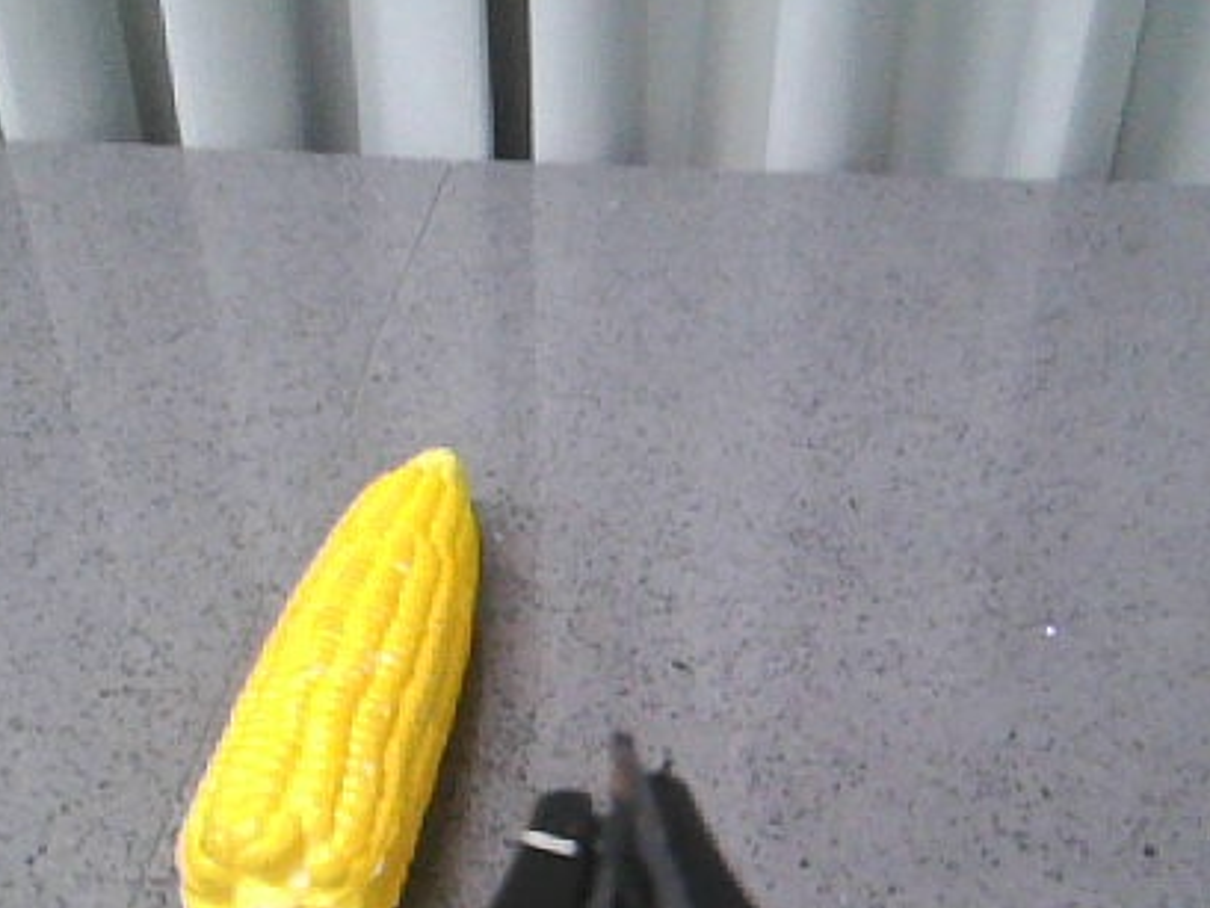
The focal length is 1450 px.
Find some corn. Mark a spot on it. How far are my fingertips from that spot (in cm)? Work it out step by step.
Where the fingertips would meet: at (628, 897), depth ≈ 11.7 cm
Corn: at (294, 850), depth ≈ 29.4 cm
Forward = object depth - fingertip depth = 29.4 - 11.7 = 17.7 cm
Right of the fingertips ≈ -6.3 cm
Down from the fingertips ≈ 3.9 cm
Distance = sqrt(forward^2 + right^2 + down^2) = sqrt(17.7^2 + (-6.3)^2 + 3.9^2) = 19.2 cm
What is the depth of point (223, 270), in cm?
60.1
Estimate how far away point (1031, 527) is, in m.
0.46
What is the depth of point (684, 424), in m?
0.51
